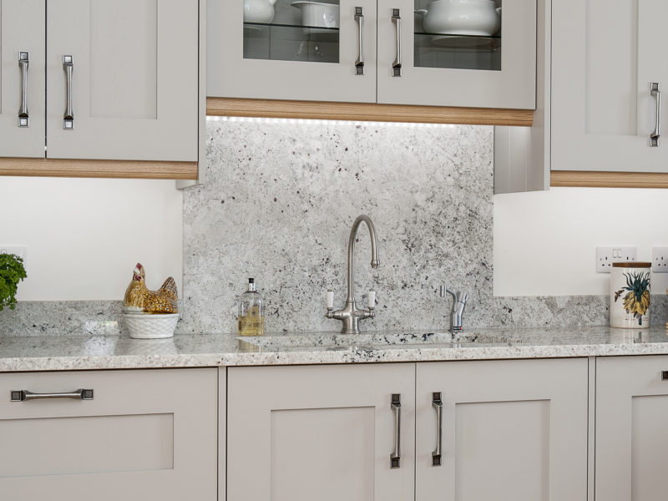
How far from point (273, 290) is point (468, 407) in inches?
29.1

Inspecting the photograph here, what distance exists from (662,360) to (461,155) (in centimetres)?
90

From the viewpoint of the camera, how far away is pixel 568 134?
88.0 inches

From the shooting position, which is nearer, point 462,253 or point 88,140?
point 88,140

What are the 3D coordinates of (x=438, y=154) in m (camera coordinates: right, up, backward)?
(0.35, 0.32, -2.50)

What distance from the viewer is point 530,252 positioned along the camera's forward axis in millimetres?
2594

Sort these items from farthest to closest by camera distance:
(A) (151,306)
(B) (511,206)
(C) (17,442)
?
(B) (511,206)
(A) (151,306)
(C) (17,442)

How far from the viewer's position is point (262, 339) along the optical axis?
7.51ft

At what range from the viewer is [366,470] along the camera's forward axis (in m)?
1.96

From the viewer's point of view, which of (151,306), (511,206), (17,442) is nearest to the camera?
(17,442)

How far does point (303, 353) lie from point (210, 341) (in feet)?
1.22

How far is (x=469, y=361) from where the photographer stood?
201 centimetres

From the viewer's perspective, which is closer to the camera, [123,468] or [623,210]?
[123,468]

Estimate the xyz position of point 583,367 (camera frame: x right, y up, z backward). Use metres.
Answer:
(0.69, -0.33, -2.07)

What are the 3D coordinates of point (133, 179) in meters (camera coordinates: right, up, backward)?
(-0.63, 0.22, -2.35)

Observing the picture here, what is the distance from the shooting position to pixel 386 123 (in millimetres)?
2475

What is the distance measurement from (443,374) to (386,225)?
25.4 inches

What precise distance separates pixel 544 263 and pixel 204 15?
141 centimetres

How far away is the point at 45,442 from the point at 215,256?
2.56ft

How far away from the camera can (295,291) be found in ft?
7.91

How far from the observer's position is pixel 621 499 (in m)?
2.10

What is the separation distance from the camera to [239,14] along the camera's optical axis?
2076mm
